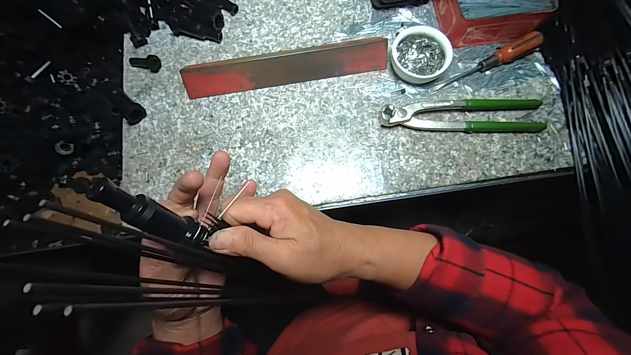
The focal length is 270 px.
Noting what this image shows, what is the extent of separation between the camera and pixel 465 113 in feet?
1.13

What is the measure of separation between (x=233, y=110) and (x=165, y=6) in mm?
179

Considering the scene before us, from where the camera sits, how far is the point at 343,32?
14.68 inches

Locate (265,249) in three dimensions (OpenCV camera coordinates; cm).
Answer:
(-3.7, 5.2, 19.8)

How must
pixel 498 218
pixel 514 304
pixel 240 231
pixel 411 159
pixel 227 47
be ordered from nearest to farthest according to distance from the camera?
1. pixel 240 231
2. pixel 514 304
3. pixel 411 159
4. pixel 227 47
5. pixel 498 218

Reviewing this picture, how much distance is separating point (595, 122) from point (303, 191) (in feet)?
1.22

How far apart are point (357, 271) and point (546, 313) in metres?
0.17

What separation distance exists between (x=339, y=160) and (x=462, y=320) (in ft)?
0.68

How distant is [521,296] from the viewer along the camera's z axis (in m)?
0.23

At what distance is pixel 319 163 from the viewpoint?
1.085 ft

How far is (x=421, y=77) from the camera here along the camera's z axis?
33.5 centimetres

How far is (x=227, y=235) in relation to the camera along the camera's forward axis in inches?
7.75

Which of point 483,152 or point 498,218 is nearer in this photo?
point 483,152

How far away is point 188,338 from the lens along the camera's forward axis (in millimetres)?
253

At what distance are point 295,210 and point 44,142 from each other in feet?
1.14

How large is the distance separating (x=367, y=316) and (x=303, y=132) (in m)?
0.24

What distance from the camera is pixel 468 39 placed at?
0.35 metres

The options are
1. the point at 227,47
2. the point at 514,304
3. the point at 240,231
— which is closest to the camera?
the point at 240,231

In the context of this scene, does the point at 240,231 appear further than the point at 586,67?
No

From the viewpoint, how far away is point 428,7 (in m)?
0.38

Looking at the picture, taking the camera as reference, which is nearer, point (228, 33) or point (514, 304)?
point (514, 304)

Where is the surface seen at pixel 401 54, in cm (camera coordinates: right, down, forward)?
(11.1, -15.9, 35.0)

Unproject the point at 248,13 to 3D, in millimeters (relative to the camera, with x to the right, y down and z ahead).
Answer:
(-95, -231, 381)
